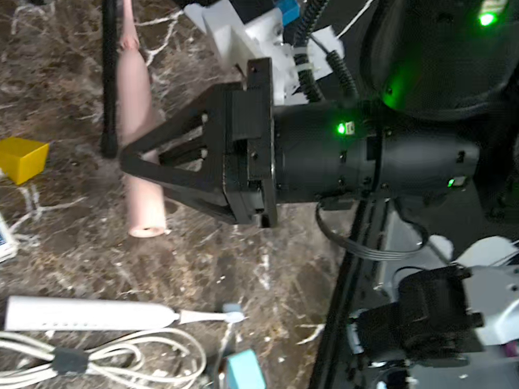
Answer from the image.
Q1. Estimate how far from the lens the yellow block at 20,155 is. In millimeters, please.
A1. 292 mm

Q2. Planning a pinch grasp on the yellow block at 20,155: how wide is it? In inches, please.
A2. 1.5 in

